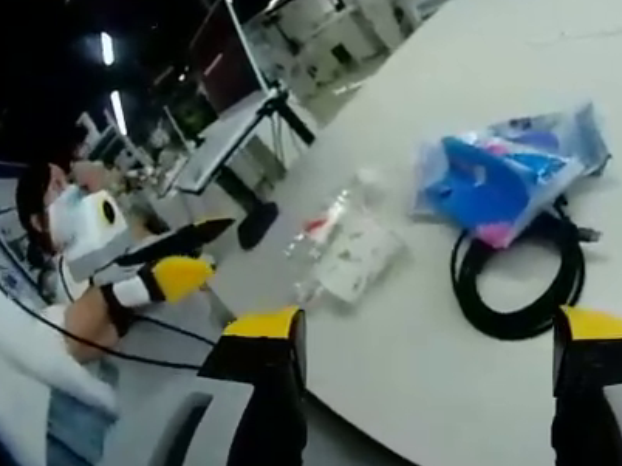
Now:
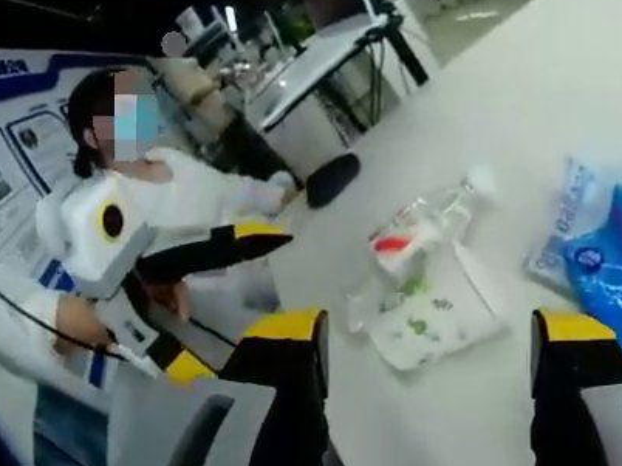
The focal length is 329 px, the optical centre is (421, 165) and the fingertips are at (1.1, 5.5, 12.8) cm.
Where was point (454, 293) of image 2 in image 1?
[363, 228]
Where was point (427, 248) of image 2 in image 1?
[340, 221]
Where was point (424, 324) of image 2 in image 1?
[348, 253]
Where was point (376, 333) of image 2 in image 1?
[318, 273]
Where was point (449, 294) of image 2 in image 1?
[360, 229]
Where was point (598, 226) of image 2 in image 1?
[444, 171]
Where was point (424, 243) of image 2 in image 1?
[337, 219]
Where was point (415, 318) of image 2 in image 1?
[342, 250]
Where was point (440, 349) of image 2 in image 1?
[365, 269]
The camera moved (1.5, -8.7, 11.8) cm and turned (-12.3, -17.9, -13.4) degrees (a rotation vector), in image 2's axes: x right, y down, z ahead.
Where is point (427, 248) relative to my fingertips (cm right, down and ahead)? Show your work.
Match in image 1: (340, 221)
Lens distortion: small
With the camera's turn undone = (340, 221) rotated by (12.3, 17.9, 13.4) degrees = (442, 142)
Disparity in y = 142 - 248 = -106 px
Pixels from centre = 142 - 165 = -23 px
Depth = (focal length * move down - pixels from centre * move ahead) / disparity = (329 * (-8.7) - (-23) * 11.8) / (-106) = (-2862.3 - (-271.4)) / (-106) = -2590.9 / (-106) = 24.4 cm
Right of the camera ~ 0.5 cm
Down from the camera ~ 6.3 cm
From the fingertips = (right, down, depth) - fingertips = (0.5, 6.3, 24.4) - (1.1, 5.5, 12.8) = (-0.6, 0.8, 11.6) cm
Would closing now pinch that exact spot? no
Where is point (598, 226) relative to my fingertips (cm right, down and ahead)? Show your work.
Match in image 1: (444, 171)
Lens distortion: too large to triangulate
Depth by eye ~ 21.1 cm
Right of the camera ~ 12.8 cm
Down from the camera ~ 4.4 cm
From the fingertips = (right, down, depth) - fingertips = (12.8, 4.4, 21.1) - (1.1, 5.5, 12.8) = (11.7, -1.1, 8.3) cm
Would closing now pinch that exact spot? no
